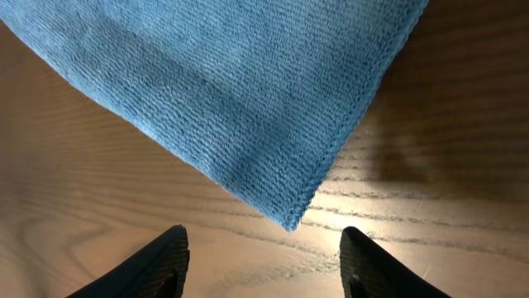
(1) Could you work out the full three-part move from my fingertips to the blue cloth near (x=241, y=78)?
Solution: 0.9 centimetres to the left, then 5.0 centimetres up, then 4.6 centimetres forward
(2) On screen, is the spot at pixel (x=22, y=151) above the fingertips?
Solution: yes
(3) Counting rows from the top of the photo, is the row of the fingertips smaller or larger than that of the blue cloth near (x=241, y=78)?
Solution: larger
